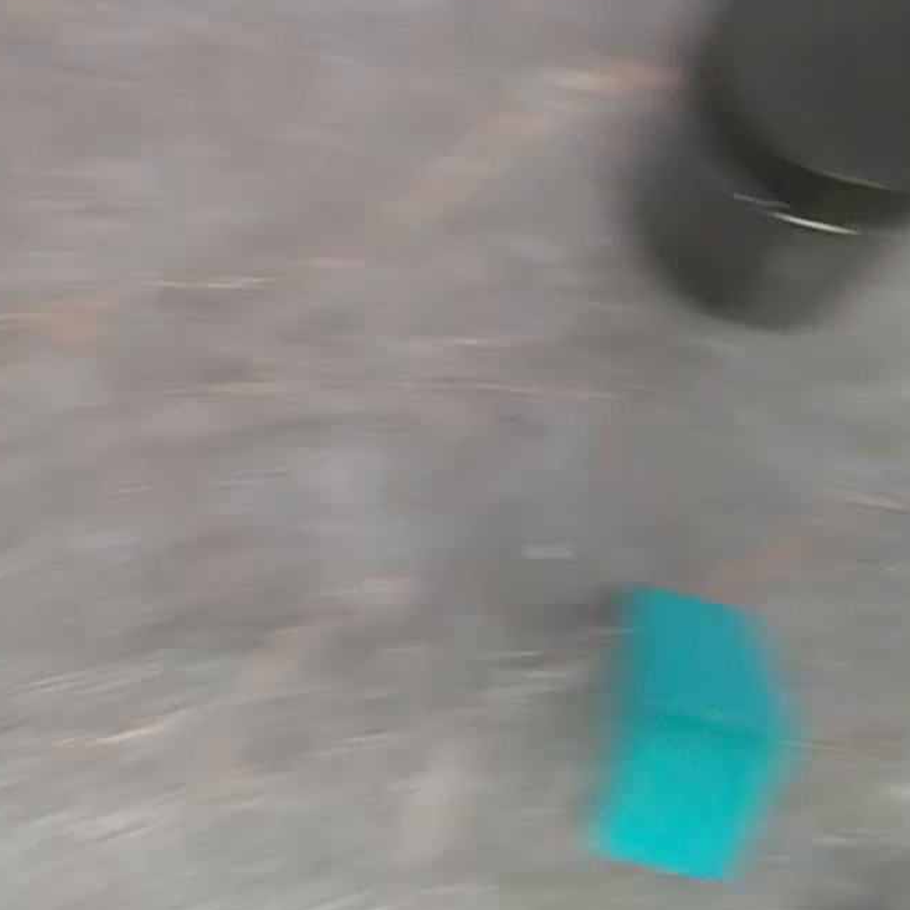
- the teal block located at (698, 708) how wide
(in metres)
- From the image, the width of the teal block located at (698, 708) is estimated at 0.036 meters.
